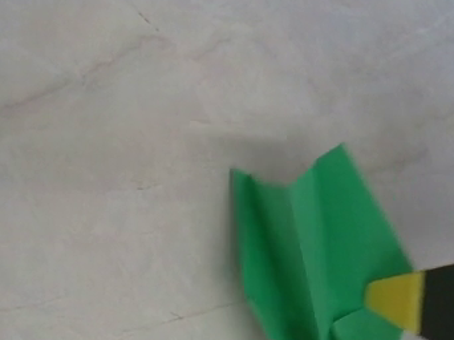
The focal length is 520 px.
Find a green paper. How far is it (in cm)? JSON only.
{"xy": [316, 238], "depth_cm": 31.5}
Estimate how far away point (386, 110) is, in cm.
44.0
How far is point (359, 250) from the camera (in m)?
0.313
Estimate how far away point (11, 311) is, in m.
0.265
